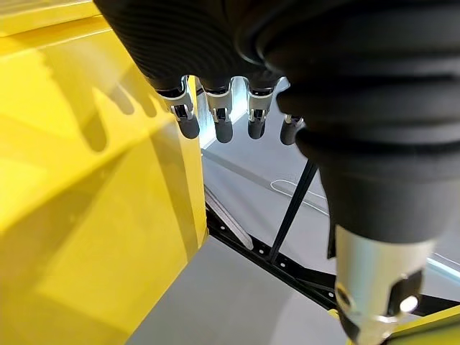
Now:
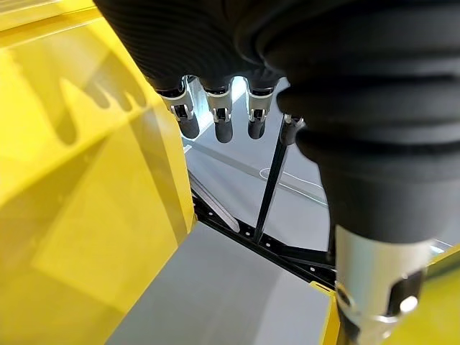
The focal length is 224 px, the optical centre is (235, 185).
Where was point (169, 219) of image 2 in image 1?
[181, 233]
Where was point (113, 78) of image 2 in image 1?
[136, 84]
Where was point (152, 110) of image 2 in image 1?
[173, 119]
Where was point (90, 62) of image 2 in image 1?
[114, 66]
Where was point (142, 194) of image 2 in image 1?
[156, 207]
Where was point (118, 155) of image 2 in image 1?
[135, 166]
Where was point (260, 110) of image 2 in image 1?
on the gripper
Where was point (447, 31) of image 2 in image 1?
on the gripper
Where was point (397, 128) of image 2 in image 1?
on the gripper
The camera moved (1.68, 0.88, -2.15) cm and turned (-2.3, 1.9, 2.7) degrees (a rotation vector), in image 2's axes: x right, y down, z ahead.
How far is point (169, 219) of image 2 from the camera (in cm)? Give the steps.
In image 1: (181, 233)
Lens distortion: small
Corrected for the turn = (181, 233) rotated by (2.3, -1.9, -2.7) degrees = (176, 227)
Shift in y = 227 - 219 = 8 px, too small to triangulate
Estimated depth ≈ 37.1 cm
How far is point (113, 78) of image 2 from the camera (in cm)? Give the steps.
In image 1: (136, 84)
Lens distortion: small
Corrected for the turn = (136, 84) rotated by (2.3, -1.9, -2.7) degrees = (120, 76)
Shift in x = 120 - 113 = 7 px, too small to triangulate
Estimated depth ≈ 18.9 cm
